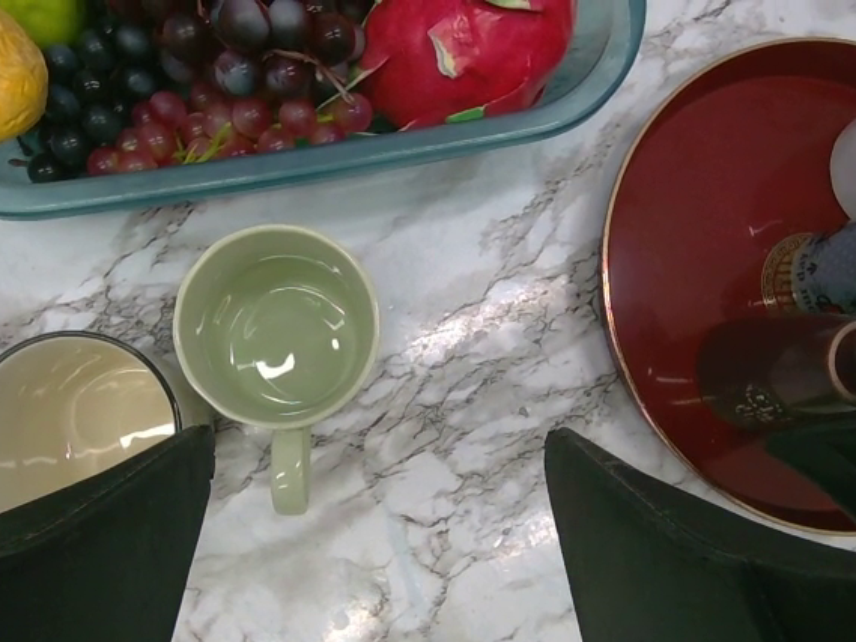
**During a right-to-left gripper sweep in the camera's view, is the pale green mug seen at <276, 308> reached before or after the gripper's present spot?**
After.

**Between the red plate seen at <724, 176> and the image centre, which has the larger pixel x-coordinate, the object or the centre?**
The object.

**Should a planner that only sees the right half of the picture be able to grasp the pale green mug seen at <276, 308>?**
No.

